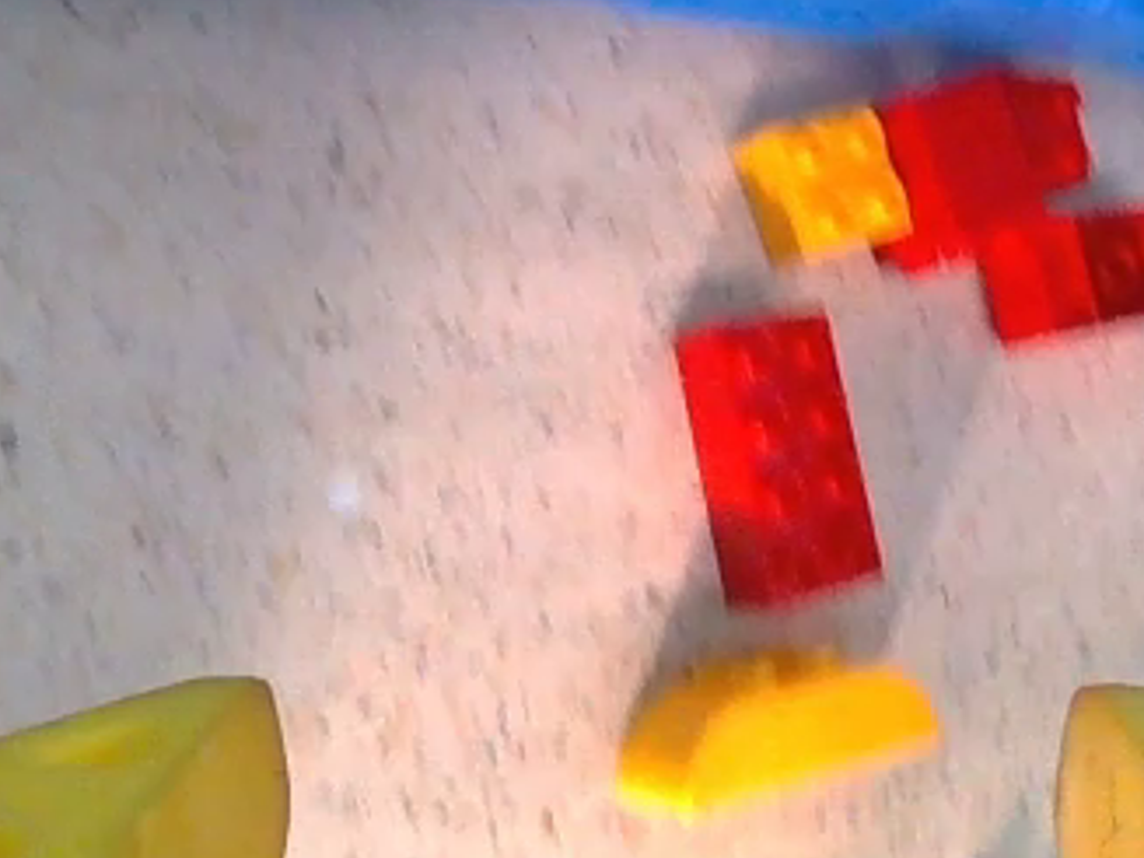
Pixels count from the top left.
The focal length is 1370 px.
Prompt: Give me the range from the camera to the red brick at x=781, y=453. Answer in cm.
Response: 30.1 cm

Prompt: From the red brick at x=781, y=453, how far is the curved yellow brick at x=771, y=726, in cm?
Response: 5.8 cm

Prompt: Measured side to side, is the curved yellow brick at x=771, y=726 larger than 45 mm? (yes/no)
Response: no

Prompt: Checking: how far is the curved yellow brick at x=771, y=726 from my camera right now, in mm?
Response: 273 mm

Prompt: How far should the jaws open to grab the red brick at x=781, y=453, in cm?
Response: 3.6 cm

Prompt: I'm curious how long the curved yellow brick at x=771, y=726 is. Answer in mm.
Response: 65 mm

